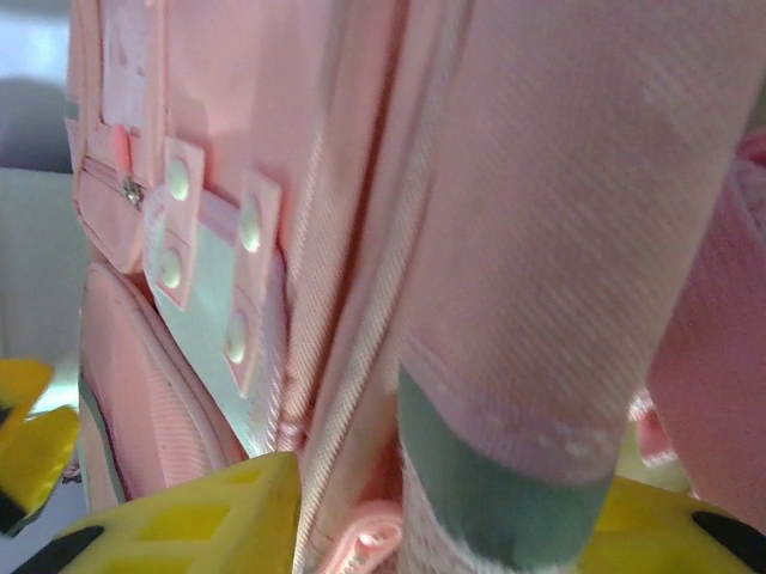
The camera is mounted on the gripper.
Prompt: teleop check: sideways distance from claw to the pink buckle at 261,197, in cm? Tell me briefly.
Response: Maybe 3.4 cm to the left.

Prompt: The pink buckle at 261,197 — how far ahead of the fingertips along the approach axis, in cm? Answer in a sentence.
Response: That'd be 4.8 cm.

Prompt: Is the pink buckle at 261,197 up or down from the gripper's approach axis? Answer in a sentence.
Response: It's up in the gripper's frame.

